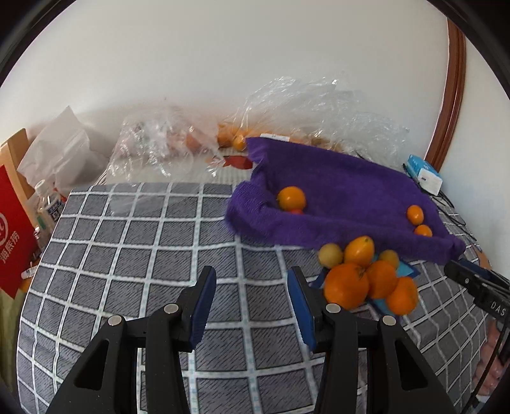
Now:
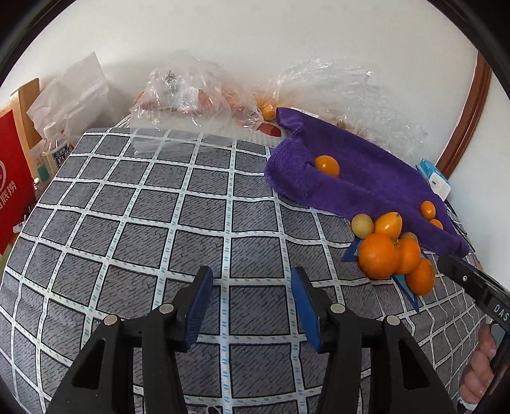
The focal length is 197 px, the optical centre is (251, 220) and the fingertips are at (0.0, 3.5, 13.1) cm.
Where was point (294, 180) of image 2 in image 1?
[252, 223]
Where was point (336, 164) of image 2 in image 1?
[301, 194]
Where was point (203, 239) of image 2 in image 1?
[172, 289]
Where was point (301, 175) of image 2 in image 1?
[258, 219]
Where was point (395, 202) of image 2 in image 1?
[369, 220]
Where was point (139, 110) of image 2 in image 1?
[113, 167]
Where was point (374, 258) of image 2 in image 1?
[338, 292]
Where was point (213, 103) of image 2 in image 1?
[180, 147]
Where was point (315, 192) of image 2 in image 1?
[276, 231]
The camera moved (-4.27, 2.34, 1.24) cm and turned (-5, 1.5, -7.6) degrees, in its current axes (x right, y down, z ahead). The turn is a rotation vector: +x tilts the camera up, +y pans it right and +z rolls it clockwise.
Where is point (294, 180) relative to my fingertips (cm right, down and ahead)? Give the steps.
Match in image 1: (252, 223)
Lens distortion: small
Corrected for the turn = (252, 223) rotated by (5, -1.5, 7.6) degrees = (248, 206)
Disparity in x = 248 − 294 = -46 px
Pixels from centre = 248 − 251 = -3 px
Depth = (focal length × move right − pixels from centre × move ahead) / disparity = (197 × (-4.27) − (-3) × 1.24) / (-46) = (-841.19 − (-3.72)) / (-46) = -837.47 / (-46) = 18.2 cm
Right of the camera ≈ 4.1 cm
Down from the camera ≈ -3.9 cm
Offset = (right, down, depth) − fingertips = (4.1, -3.9, 18.2) − (0.0, 3.5, 13.1) = (4.1, -7.4, 5.1) cm
Would the fingertips close on that exact spot? no
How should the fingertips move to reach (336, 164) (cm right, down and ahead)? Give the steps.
Match in image 1: (301, 194)
Lens distortion: too large to triangulate
Depth ≈ 20.7 cm
Right of the camera ≈ 9.9 cm
Down from the camera ≈ -6.6 cm
Offset = (right, down, depth) − fingertips = (9.9, -6.6, 20.7) − (0.0, 3.5, 13.1) = (9.9, -10.1, 7.6) cm
Would the fingertips close on that exact spot? no
